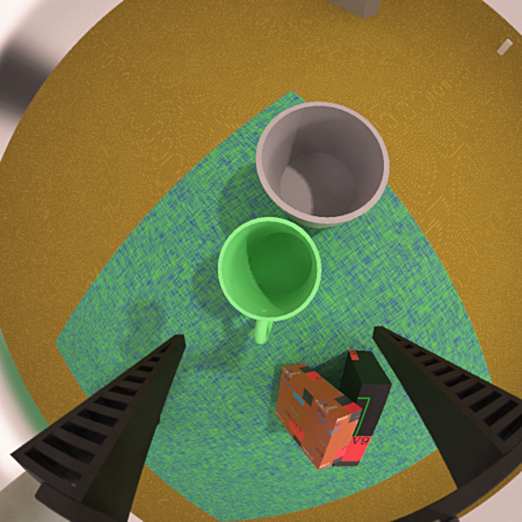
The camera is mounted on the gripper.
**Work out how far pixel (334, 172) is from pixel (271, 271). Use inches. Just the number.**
6

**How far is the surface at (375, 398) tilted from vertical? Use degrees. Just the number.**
90

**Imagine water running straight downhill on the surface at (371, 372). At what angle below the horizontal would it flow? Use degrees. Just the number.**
90

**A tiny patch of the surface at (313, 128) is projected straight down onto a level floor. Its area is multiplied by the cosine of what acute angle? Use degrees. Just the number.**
86

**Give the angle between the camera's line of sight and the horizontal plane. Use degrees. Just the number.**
79

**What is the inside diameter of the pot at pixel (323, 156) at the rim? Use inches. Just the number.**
4

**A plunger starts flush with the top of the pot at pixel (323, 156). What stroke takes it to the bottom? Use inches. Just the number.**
4

